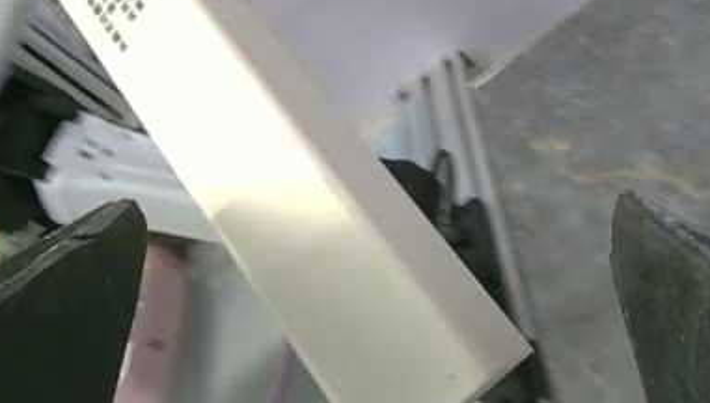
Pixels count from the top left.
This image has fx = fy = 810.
[request] camera to the remote control @ (267, 157) distance pls
Round it.
[reply] Somewhere near 6 inches.
[request] Depth of the point at (621, 176) from the viewer? Round it.
[reply] 23 inches, roughly.
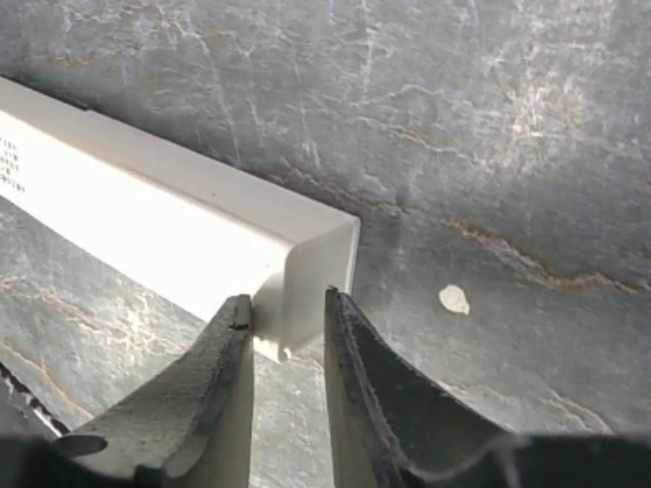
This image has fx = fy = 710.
[request] camera to the point at (610, 365) distance pls
Round it.
[reply] Somewhere near 5 inches.
[request] Depth of the point at (464, 311) from the viewer? Round it.
[reply] 6 inches, roughly.
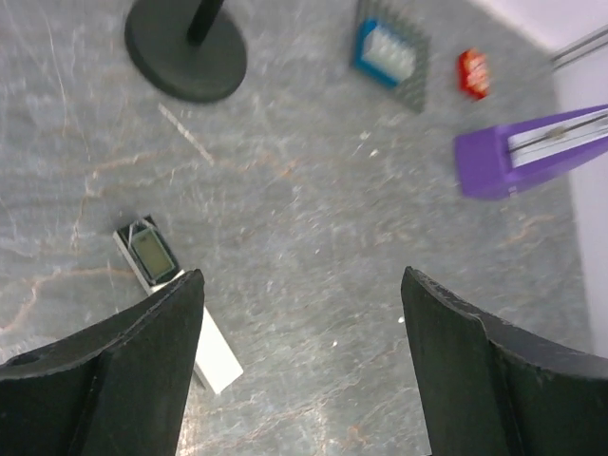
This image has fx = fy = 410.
[request] camera to the remote control @ (149, 256) distance pls
Round it.
[reply] Somewhere near 13 inches.
[request] Depth of the point at (217, 83) from the viewer? Round it.
[reply] 15 inches, roughly.
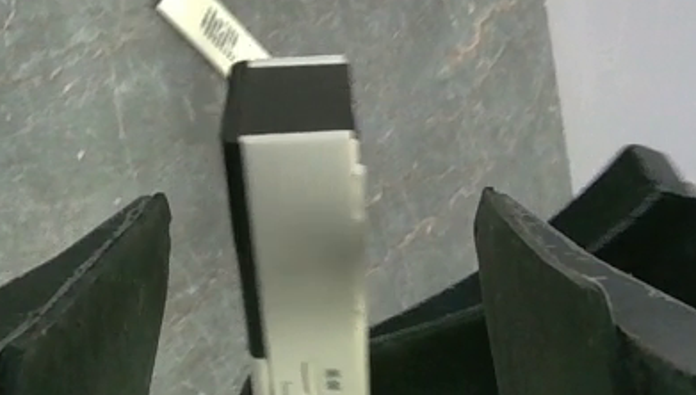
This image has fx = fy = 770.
[request] camera to the small white barcoded strip @ (209, 20) distance pls
Round it.
[reply] Somewhere near 15 inches.
[request] Depth of the point at (212, 362) from the viewer? Round it.
[reply] 14 inches, roughly.
